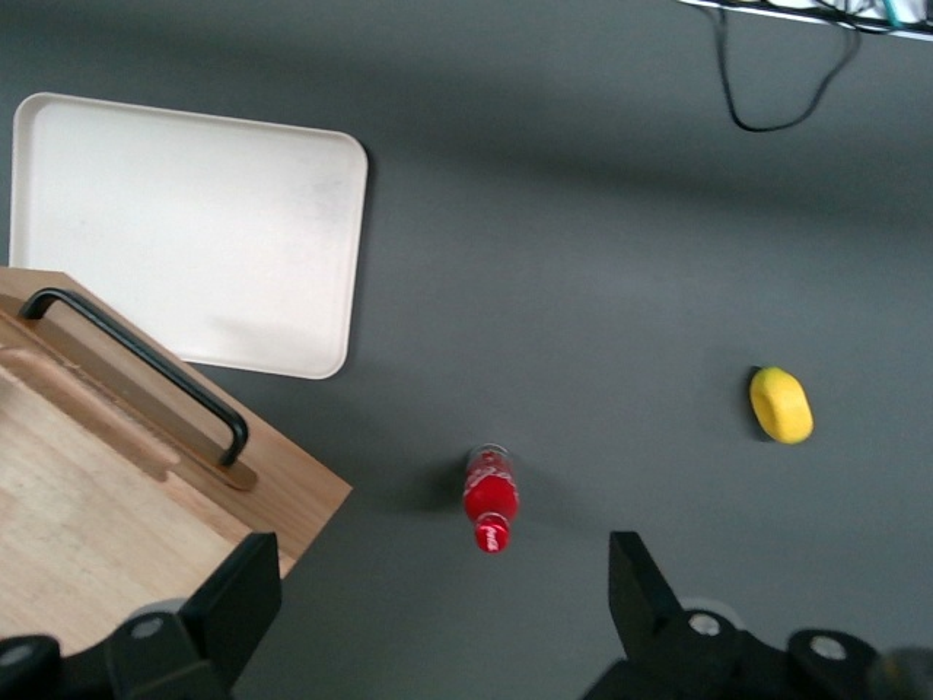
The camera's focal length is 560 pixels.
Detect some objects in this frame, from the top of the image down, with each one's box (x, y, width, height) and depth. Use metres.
- white rectangular tray: [10, 93, 357, 286], 0.618 m
- wooden cutting board: [0, 268, 350, 385], 0.357 m
- yellow lemon: [749, 366, 64, 79], 0.585 m
- red soda bottle: [464, 445, 55, 108], 0.516 m

